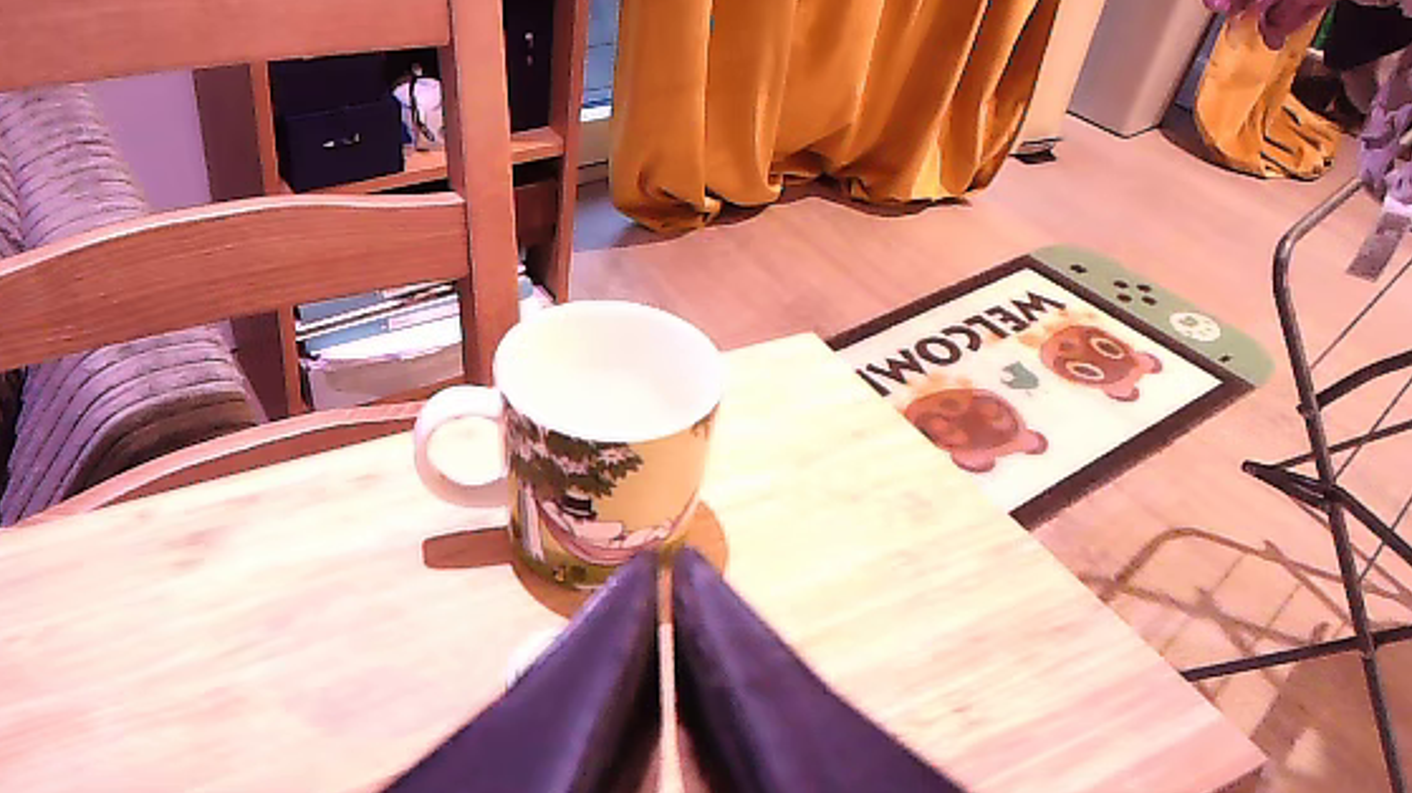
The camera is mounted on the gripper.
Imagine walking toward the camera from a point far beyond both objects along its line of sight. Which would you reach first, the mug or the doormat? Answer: the doormat
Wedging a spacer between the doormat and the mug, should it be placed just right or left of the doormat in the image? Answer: left
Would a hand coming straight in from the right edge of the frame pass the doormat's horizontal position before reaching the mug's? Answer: yes
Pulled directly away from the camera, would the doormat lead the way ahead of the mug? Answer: yes
